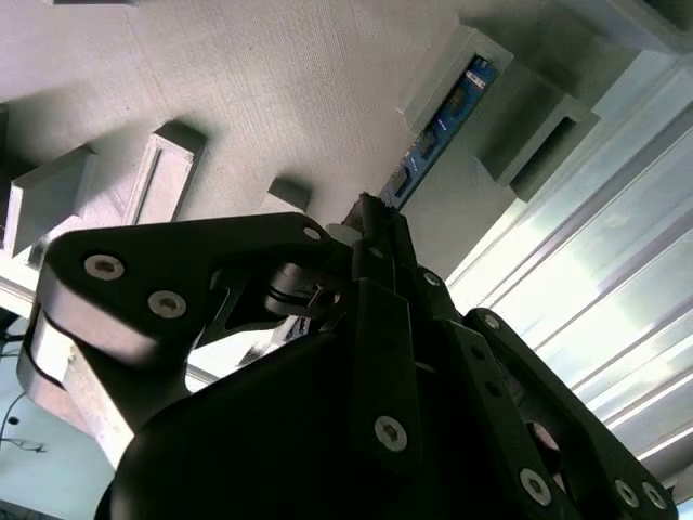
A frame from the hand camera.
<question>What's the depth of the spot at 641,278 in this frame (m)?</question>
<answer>It's about 0.199 meters away.</answer>
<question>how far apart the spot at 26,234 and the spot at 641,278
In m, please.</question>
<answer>Best guess: 0.261 meters.</answer>
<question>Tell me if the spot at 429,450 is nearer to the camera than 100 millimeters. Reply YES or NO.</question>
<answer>YES</answer>
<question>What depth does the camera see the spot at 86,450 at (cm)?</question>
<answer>Around 155.3 centimeters.</answer>
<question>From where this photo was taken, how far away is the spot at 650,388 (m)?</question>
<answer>It's 0.236 meters away.</answer>
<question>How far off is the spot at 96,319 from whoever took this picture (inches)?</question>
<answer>Somewhere near 2.7 inches.</answer>
